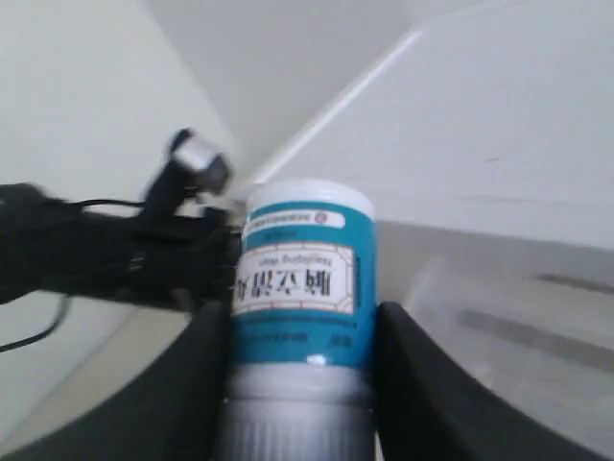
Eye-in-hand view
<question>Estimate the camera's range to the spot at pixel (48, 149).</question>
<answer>29.9 inches from the camera.</answer>
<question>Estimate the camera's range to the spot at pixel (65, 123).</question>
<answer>30.5 inches from the camera.</answer>
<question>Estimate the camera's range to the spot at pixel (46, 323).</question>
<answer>31.4 inches from the camera.</answer>
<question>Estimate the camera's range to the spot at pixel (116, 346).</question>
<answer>31.5 inches from the camera.</answer>
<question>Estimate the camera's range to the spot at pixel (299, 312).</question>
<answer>3.8 inches from the camera.</answer>
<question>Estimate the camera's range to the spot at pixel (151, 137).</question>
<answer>33.7 inches from the camera.</answer>
